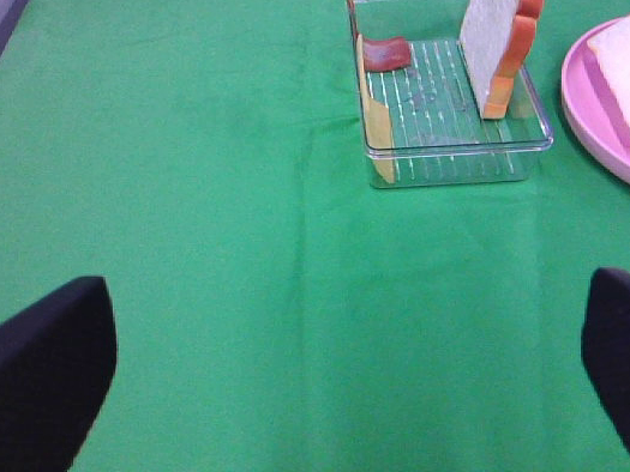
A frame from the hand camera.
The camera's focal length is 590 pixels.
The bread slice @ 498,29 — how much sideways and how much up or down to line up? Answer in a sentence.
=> In the plane perpendicular to the gripper's axis, the tool must move to align with the bread slice @ 498,29 by 11.8cm to the right and 0.5cm up.
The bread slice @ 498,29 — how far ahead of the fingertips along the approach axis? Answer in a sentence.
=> The approach-axis offset between the TCP and the bread slice @ 498,29 is 34.7cm.
